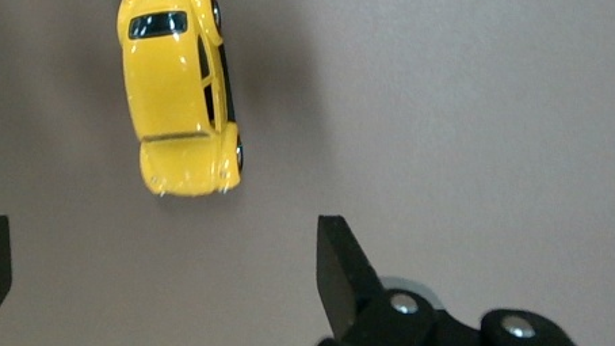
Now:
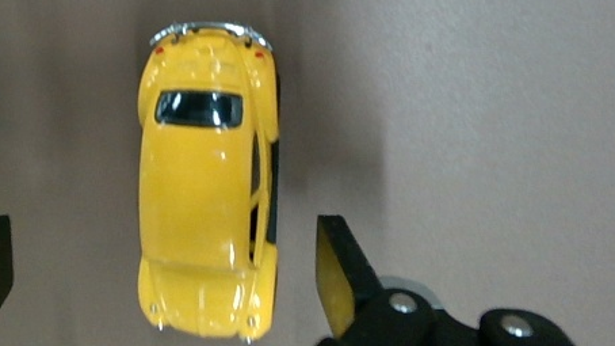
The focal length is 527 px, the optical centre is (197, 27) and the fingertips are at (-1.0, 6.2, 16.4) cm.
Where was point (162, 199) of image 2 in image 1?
[143, 91]
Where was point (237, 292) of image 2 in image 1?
[209, 153]
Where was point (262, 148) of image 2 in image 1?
[206, 46]
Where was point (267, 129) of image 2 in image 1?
[209, 34]
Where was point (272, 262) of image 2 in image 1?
[234, 134]
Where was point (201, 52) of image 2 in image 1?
out of view
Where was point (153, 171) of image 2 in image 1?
[133, 74]
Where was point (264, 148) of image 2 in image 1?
[209, 47]
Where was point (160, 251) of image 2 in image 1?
[148, 129]
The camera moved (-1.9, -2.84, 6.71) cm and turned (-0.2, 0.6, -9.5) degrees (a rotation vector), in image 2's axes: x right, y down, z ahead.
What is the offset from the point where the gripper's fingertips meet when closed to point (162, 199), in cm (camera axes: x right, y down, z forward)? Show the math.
Same point in image 1: (143, 91)
Lens distortion: small
Corrected for the turn = (143, 91) rotated by (0.2, -0.6, 9.5) degrees = (128, 79)
Disparity in y = 79 - 199 = -120 px
Pixels from centre = 79 - 27 = 52 px
Depth = (focal length * move down - pixels from centre * move ahead) / disparity = (527 * (-2.84) - 52 * 6.71) / (-120) = (-1496.68 - 348.92) / (-120) = -1845.6 / (-120) = 15.4 cm
Right of the camera = (x - centre x) * depth / focal length = (162 - 197) * 15.4 / 527 = -1.0 cm
Down from the camera = (y - centre y) * depth / focal length = (199 - 27) * 15.4 / 527 = 5.0 cm
Offset = (right, down, depth) - fingertips = (-1.0, 5.0, 15.4) - (-1.0, 6.2, 16.4) = (0.0, -1.2, -1.0) cm
Between the fingers? maybe
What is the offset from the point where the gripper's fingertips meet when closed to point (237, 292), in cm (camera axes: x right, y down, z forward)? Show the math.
Same point in image 1: (209, 153)
Lens distortion: small
Corrected for the turn = (209, 153) rotated by (0.2, -0.6, 9.5) degrees = (183, 151)
Disparity in y = 151 - 292 = -141 px
Pixels from centre = 151 - 27 = 124 px
Depth = (focal length * move down - pixels from centre * move ahead) / disparity = (527 * (-2.84) - 124 * 6.71) / (-141) = (-1496.68 - 832.04) / (-141) = -2328.72 / (-141) = 16.5 cm
Right of the camera = (x - centre x) * depth / focal length = (237 - 197) * 16.5 / 527 = 1.3 cm
Down from the camera = (y - centre y) * depth / focal length = (292 - 27) * 16.5 / 527 = 8.3 cm
Offset = (right, down, depth) - fingertips = (1.3, 8.3, 16.5) - (-1.0, 6.2, 16.4) = (2.3, 2.1, 0.1) cm
Between the fingers? no
